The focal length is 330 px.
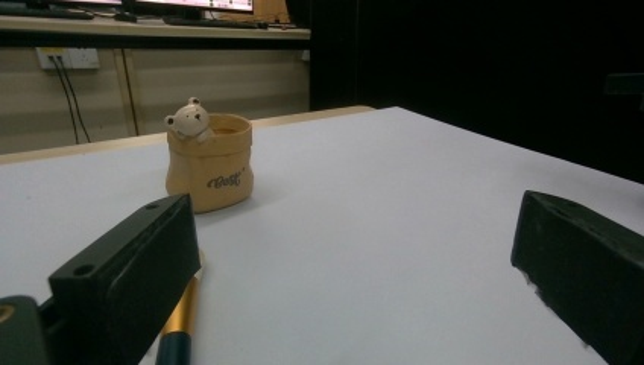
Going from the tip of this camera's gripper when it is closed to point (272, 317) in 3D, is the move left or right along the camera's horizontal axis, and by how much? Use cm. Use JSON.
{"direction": "left", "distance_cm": 4.2}

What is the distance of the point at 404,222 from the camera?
1.093 ft

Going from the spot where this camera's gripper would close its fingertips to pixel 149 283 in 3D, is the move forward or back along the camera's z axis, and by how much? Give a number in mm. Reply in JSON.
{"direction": "back", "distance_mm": 45}

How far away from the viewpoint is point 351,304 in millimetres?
233

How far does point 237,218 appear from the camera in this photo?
314 mm

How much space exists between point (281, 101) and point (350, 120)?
4.513 ft

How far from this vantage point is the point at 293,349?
0.20m

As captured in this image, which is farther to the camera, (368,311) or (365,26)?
(365,26)

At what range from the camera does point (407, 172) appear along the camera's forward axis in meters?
0.44

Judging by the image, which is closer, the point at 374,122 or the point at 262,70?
the point at 374,122

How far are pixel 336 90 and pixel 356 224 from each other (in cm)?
134.5

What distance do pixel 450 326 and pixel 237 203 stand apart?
0.22 meters

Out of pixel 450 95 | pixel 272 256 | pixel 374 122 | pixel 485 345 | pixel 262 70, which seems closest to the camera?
pixel 485 345

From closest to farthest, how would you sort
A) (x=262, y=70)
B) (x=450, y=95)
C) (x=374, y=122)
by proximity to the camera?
(x=374, y=122), (x=450, y=95), (x=262, y=70)

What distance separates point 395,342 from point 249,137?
0.22 m

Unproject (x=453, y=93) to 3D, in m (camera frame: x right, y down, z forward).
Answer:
(0.474, -0.323, 1.188)

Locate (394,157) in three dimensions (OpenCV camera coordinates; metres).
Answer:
(0.106, -0.037, 0.485)

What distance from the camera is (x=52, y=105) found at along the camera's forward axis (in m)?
1.21

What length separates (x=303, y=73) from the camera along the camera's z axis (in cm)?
195.6

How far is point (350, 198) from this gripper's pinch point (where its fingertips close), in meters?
0.26

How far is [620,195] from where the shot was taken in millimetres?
441

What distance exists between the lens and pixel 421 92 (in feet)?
4.27

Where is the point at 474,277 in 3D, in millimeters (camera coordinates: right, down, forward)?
(125, 78, 269)

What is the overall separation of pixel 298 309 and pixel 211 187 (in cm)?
14.3

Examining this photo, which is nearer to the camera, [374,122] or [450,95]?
[374,122]

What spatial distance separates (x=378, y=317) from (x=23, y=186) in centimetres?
36.4

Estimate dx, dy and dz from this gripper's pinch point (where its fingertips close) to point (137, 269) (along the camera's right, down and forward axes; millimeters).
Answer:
(-46, 10, -49)
